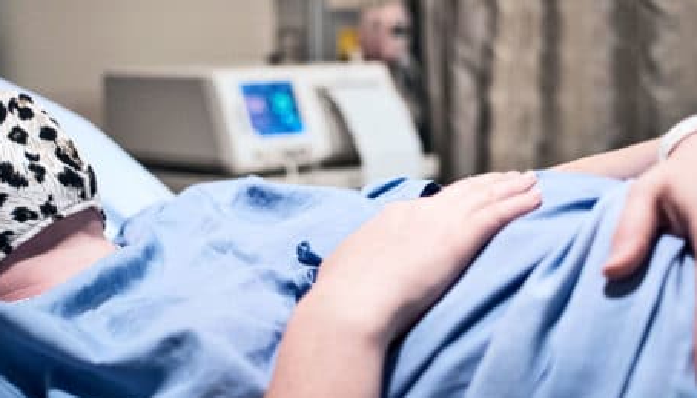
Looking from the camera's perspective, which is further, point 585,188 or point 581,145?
point 581,145

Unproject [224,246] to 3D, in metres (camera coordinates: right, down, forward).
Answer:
(-0.12, 0.04, 1.05)

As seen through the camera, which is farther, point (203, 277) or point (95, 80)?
point (95, 80)

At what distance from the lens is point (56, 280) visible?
1.10 metres

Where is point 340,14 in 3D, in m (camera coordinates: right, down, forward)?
(-0.02, -0.45, 2.68)

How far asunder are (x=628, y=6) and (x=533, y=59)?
0.25m

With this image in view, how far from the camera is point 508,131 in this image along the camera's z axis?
8.34 ft

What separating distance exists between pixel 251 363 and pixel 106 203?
2.13 ft

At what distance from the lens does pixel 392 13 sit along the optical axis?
2.63 metres

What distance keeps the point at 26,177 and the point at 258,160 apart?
0.98 metres

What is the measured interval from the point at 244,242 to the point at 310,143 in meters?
1.09

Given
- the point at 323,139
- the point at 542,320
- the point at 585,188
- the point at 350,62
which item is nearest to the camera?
the point at 542,320

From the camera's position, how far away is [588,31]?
2417 millimetres

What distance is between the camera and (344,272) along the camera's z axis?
0.85m

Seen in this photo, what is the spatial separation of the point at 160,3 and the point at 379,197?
55.1 inches

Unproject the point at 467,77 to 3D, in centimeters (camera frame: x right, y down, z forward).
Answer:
(28, -28, 259)

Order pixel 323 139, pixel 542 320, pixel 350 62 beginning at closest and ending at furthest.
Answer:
pixel 542 320 < pixel 323 139 < pixel 350 62

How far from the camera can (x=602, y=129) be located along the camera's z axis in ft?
7.89

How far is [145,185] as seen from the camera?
1.52 metres

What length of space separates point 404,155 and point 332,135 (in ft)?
0.50

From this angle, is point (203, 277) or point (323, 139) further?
point (323, 139)

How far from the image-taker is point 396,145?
2201 millimetres

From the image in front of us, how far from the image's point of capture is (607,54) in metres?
2.39
